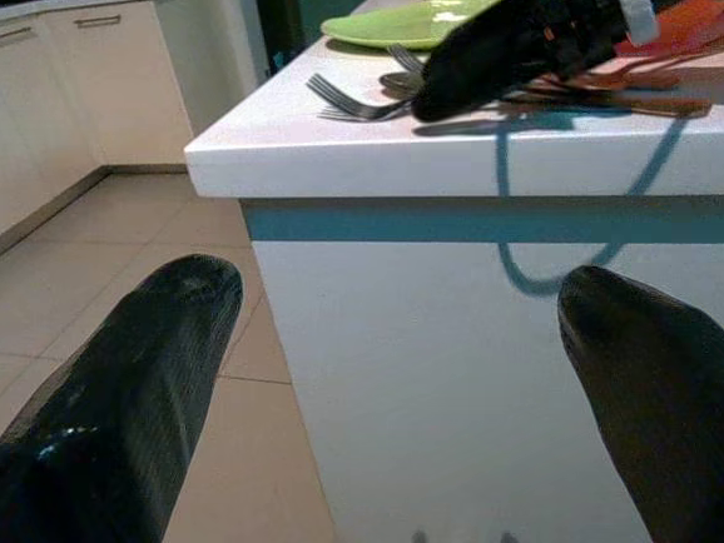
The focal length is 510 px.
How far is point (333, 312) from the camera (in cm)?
37.6
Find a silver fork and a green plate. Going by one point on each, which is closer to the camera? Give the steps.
Silver fork: pixel (366, 111), depth ≈ 30.9 cm
Green plate: pixel (421, 24), depth ≈ 56.3 cm
Compare the depths: 30.9 < 56.3
Answer: silver fork
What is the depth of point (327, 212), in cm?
32.7
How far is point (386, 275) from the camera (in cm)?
34.4
